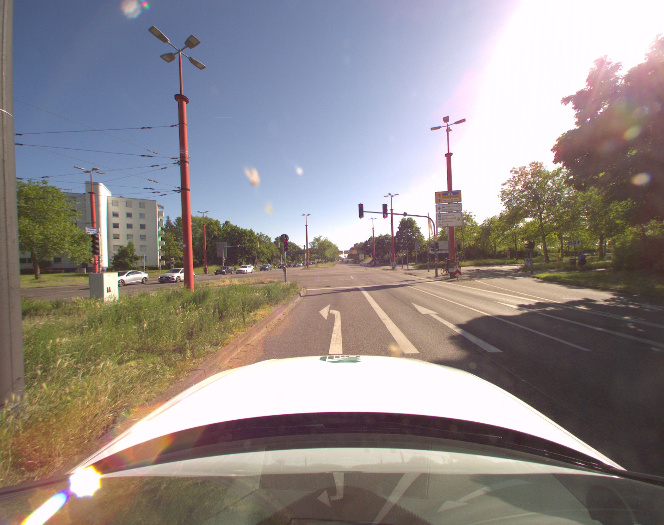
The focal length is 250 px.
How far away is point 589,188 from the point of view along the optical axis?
522 inches

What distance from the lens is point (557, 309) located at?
24.6 feet

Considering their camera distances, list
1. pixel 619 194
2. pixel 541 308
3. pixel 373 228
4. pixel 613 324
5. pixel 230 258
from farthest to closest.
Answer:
pixel 230 258, pixel 373 228, pixel 619 194, pixel 541 308, pixel 613 324

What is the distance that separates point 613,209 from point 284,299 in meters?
17.2

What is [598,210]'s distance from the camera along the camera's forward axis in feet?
81.0

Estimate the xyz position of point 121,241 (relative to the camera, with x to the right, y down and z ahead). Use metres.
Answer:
(-53.84, -4.89, 62.22)

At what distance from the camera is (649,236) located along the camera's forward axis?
14207 millimetres

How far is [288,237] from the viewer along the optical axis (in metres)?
17.4

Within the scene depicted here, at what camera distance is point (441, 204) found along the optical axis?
20.2 metres

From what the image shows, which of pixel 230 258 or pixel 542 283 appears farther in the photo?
pixel 230 258

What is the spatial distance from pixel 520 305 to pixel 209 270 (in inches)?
2600

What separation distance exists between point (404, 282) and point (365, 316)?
35.9ft

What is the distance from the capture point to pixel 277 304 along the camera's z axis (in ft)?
26.0

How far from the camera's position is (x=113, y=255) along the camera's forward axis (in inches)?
2421

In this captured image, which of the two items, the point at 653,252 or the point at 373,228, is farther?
the point at 373,228

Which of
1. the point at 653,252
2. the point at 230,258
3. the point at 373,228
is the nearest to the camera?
the point at 653,252

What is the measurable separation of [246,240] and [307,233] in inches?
952

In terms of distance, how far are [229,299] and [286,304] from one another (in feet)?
6.84

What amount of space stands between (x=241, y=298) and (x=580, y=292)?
13.9 meters

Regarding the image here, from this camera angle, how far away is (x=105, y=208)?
60.4 m

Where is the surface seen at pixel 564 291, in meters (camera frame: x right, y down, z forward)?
(10.31, 1.35, 11.21)

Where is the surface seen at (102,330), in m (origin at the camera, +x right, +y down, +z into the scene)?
(-3.76, 1.09, 4.00)
